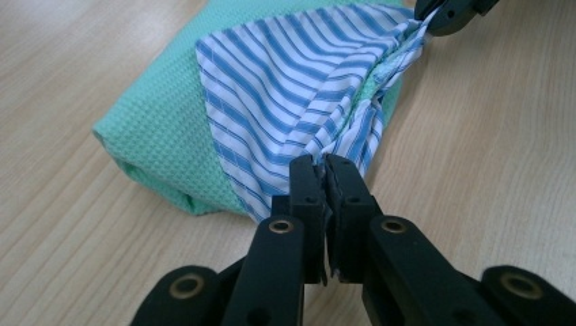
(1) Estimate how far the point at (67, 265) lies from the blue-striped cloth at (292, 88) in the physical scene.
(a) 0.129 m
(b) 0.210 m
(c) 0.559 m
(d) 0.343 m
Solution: (a) 0.129 m
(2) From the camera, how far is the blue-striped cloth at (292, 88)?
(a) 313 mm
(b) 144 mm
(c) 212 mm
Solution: (b) 144 mm
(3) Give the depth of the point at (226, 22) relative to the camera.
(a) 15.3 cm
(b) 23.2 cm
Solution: (a) 15.3 cm
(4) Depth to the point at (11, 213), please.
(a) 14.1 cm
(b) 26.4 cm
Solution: (a) 14.1 cm
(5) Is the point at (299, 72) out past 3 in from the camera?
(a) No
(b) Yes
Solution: (b) Yes
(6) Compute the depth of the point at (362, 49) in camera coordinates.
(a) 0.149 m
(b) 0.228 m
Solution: (a) 0.149 m
